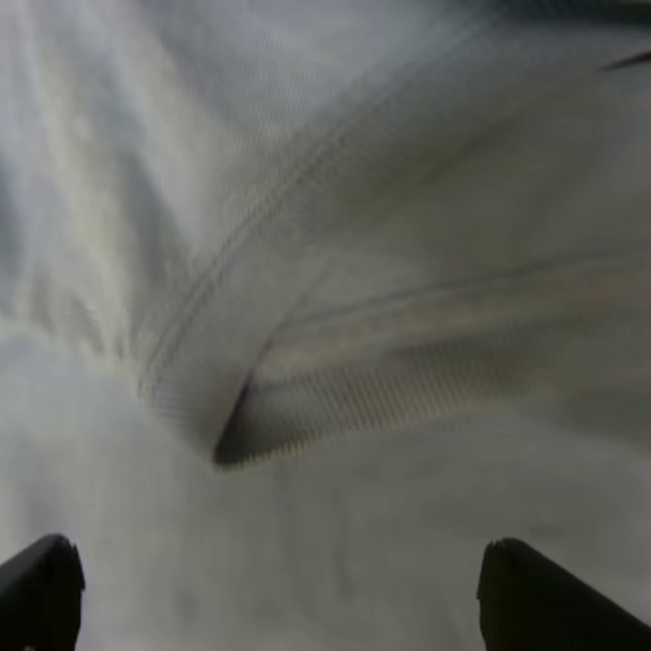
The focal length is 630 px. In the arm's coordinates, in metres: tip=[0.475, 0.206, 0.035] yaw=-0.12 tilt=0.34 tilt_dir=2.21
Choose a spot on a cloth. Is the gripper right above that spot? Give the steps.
Cloth: pixel (342, 237)
Spot straight below the gripper: (325, 470)
Offset right in the image: about 0.002 m
Offset up in the image: about 0.050 m
Image right, in the arm's axes = (cos(yaw), sin(yaw)) = (cos(-0.12), sin(-0.12)) = (0.993, -0.120)
Image up, in the arm's axes = (-sin(yaw), cos(yaw)) = (0.120, 0.993)
Move = offset right * image right + offset up * image up = 0.002 * (0.993, -0.120) + 0.050 * (0.120, 0.993) = (0.008, 0.049) m
Goal = tip + move = (0.475, 0.206) + (0.008, 0.049) = (0.483, 0.255) m
Distance to move = sqrt(0.008^2 + 0.049^2) = 0.050 m
Lined up (within 0.02 m)? 0.050 >= 0.02, so no
